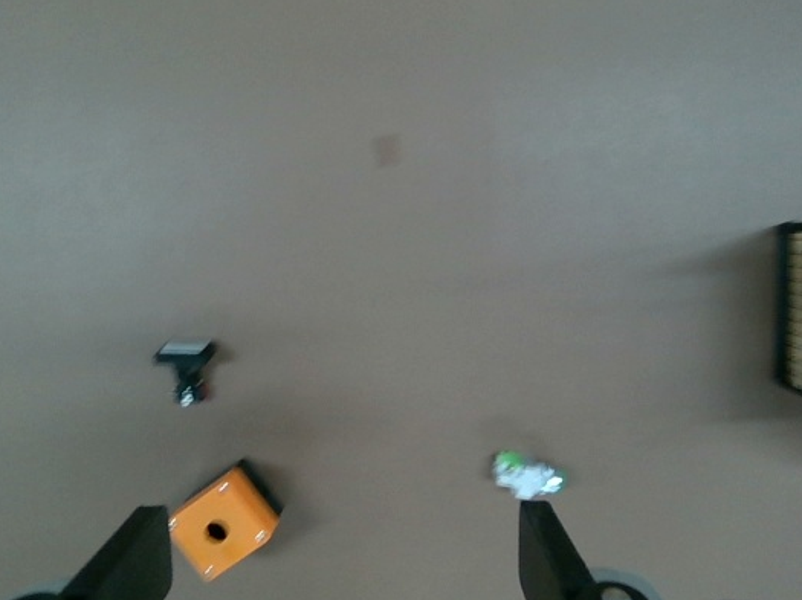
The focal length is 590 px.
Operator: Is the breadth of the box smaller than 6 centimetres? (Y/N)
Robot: N.
